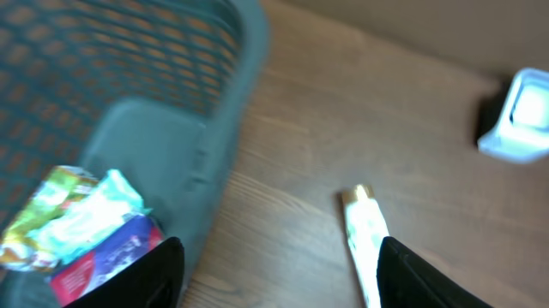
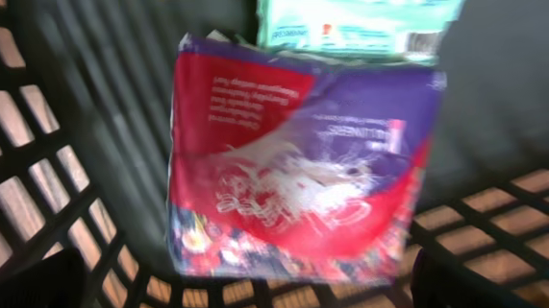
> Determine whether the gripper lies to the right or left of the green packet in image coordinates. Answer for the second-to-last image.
Right.
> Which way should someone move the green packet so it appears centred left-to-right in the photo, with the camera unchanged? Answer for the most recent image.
Left.
